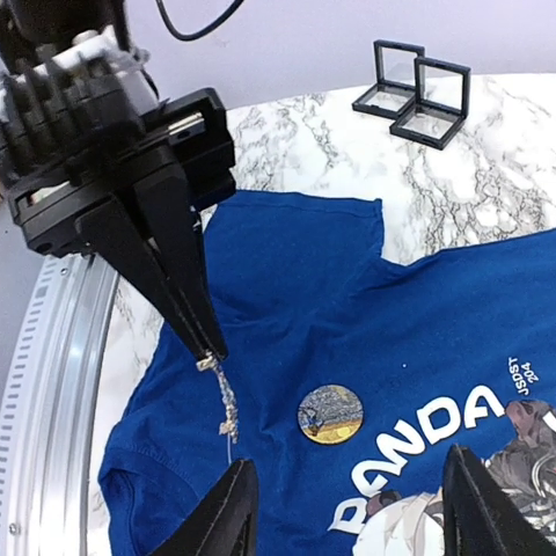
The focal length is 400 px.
Input: Which way, and how far, should the hand shift sideways to be centered on the T-shirt at pixel (283, 251) in inches?
Output: left by 1.9 in
Input: Robot self-check: advance 25 in in gripper direction; still short of the T-shirt at pixel (283, 251)? True or false?
Output: false
